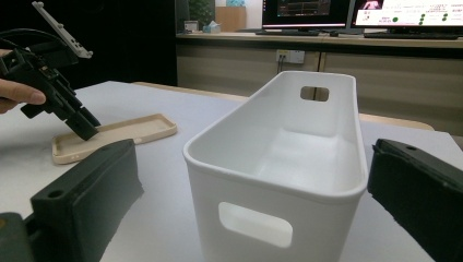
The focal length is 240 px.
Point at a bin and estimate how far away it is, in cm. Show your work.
Location: (305, 217)
Edges: (187, 166), (367, 166)
Apparent size = 367 - 187 = 180 px
Actual size: about 8.7 cm
Distance = focal length * actual size / apparent size = 240 * 8.7 / 180 = 11.6 cm
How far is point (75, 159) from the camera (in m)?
0.302
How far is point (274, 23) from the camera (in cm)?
178.9
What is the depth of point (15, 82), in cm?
28.7
